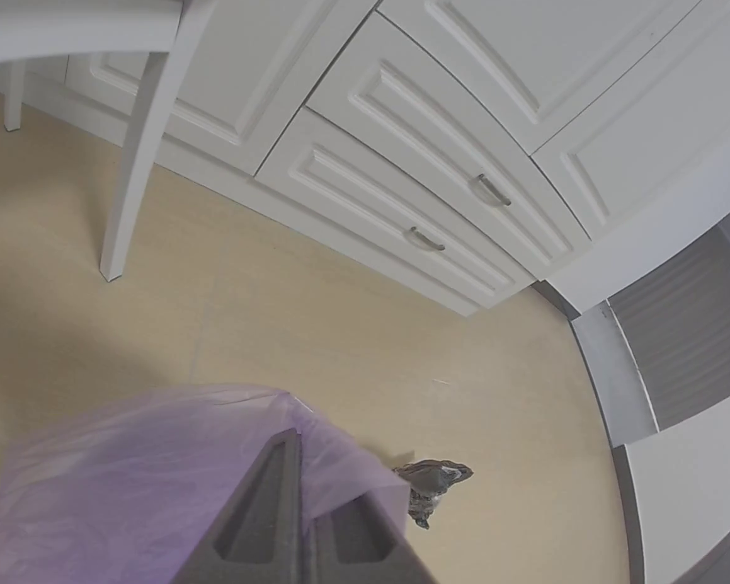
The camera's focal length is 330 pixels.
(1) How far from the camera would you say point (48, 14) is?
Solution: approximately 0.08 m
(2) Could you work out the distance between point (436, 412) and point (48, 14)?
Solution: approximately 0.85 m
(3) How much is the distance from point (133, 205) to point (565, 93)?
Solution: approximately 0.69 m
